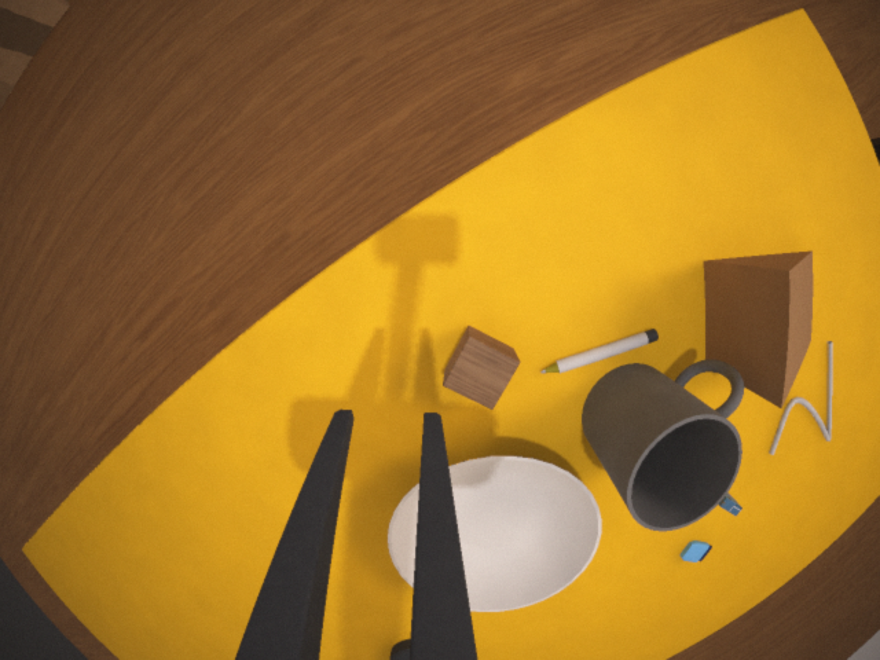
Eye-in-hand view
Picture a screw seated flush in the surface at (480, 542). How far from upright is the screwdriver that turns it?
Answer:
1 degree
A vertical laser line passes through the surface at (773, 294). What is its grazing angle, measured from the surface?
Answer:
0 degrees
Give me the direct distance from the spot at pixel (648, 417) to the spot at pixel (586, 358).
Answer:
3.3 in
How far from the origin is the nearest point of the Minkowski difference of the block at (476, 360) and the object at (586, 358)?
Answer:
1.1 in
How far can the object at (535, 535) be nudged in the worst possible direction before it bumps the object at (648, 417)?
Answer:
0.8 in
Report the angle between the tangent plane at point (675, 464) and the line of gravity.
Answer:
0 degrees
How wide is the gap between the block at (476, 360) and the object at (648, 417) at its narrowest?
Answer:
3.0 in
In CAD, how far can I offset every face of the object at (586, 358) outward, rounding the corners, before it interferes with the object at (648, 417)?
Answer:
0.5 in
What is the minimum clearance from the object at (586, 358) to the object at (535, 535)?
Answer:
2.7 in
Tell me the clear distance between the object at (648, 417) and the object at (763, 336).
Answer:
0.6 in
